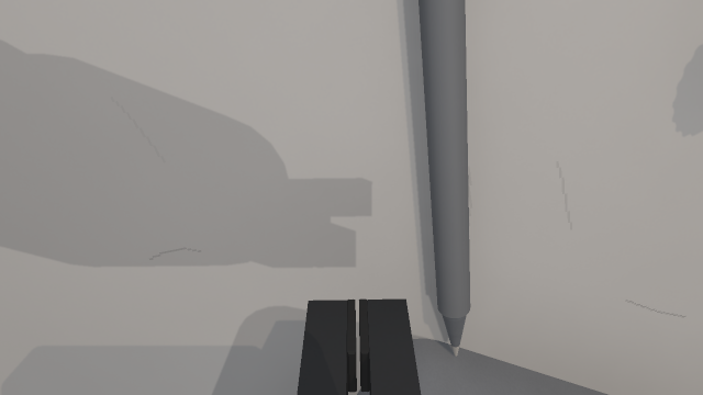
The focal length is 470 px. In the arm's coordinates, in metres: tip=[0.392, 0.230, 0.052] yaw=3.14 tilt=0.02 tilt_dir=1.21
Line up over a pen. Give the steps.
Pen: pixel (447, 155)
Spot straight below the gripper: (357, 261)
Offset right in the image ≈ 0.023 m
Offset up in the image ≈ 0.039 m
Image right, in the arm's axes = (cos(yaw), sin(yaw)) = (cos(3.14), sin(3.14)) = (-1.000, 0.002)
Image up, in the arm's axes = (-sin(yaw), cos(yaw)) = (-0.002, -1.000)
Move = offset right * image right + offset up * image up = 0.023 * (-1.000, 0.002) + 0.039 * (-0.002, -1.000) = (-0.023, -0.039) m
Target = tip + move = (0.392, 0.230) + (-0.023, -0.039) = (0.369, 0.191) m
Length of the move = sqrt((-0.023)^2 + (-0.039)^2) = 0.045 m
Lined up before the move (within 0.02 m)? 0.045 >= 0.02, so no
